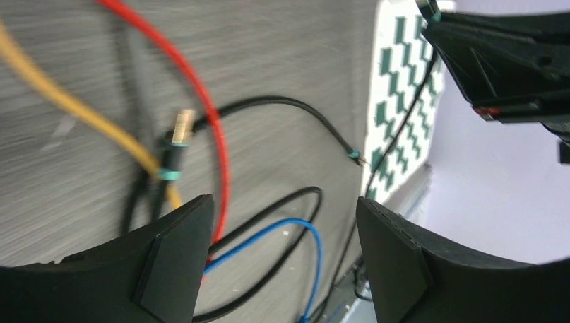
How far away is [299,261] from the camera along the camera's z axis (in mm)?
389

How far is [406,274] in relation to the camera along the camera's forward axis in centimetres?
8.7

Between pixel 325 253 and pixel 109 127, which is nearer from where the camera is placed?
pixel 109 127

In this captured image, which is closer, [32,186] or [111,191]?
[32,186]

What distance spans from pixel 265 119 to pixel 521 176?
687mm

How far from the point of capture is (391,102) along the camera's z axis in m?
0.47

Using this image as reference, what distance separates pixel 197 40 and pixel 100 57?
0.06 meters

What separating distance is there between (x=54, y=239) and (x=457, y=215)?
0.89 metres

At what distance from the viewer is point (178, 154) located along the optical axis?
17.7 cm

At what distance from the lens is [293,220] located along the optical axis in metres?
0.34

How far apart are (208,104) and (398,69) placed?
1.160 ft

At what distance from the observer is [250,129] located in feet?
0.85

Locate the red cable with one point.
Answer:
[216,134]

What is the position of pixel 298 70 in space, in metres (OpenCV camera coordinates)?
(0.013, -0.085, 0.286)

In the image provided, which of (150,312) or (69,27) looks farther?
(69,27)

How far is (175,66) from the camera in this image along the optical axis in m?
0.19

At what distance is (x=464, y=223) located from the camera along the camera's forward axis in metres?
0.82

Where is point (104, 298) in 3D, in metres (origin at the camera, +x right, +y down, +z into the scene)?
(-0.037, 0.028, 0.062)
